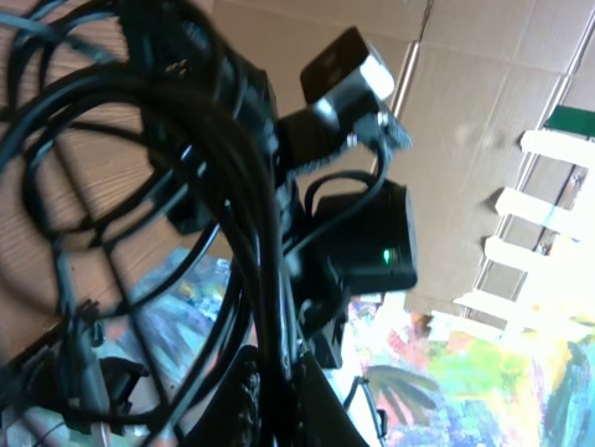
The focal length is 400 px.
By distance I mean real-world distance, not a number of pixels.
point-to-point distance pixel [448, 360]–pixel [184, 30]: 1.112 metres.
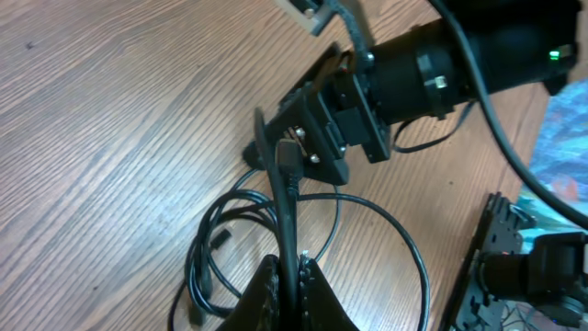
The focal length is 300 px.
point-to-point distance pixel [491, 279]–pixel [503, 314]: 0.094 metres.
